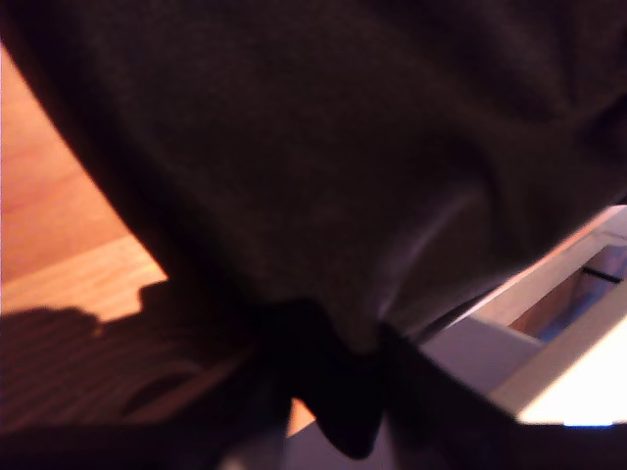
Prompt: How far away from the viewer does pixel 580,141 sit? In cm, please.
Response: 18.5 cm

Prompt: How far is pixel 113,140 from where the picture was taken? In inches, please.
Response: 3.7 in

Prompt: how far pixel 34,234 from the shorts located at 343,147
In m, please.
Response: 0.080 m

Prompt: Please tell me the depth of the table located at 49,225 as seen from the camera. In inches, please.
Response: 3.7 in

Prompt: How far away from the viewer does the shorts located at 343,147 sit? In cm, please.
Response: 13.0 cm

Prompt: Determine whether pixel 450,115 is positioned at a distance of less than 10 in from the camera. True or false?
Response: True

